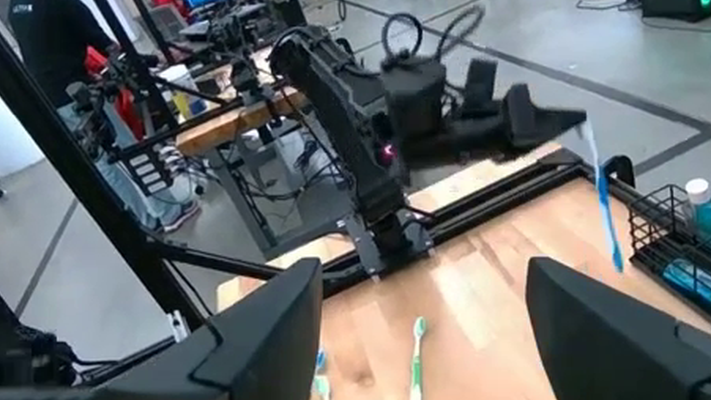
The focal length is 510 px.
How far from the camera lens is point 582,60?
333.0 cm

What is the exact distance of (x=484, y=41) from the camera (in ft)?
14.010

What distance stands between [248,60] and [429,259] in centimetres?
136.4

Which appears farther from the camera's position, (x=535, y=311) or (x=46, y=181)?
(x=46, y=181)

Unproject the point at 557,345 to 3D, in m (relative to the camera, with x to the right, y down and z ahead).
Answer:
(0.037, 0.026, 0.091)

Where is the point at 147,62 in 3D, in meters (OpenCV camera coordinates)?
(-0.854, -0.569, 2.138)

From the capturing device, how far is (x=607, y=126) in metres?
2.587

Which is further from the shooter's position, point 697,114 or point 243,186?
point 697,114

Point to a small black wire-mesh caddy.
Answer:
(702,254)

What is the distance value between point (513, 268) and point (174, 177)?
1727 mm

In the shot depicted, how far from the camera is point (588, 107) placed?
2800 mm

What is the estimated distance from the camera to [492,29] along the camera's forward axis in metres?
4.440

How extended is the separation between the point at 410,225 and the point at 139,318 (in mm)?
2143

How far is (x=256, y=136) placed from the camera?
360.0 centimetres

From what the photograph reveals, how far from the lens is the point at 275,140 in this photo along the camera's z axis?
341.9 centimetres

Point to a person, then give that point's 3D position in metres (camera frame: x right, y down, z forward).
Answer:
[54,10], at (-1.433, -0.907, 2.484)

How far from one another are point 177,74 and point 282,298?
218.8cm

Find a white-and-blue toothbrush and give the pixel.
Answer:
[604,208]

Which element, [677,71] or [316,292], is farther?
[677,71]

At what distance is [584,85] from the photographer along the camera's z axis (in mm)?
3032
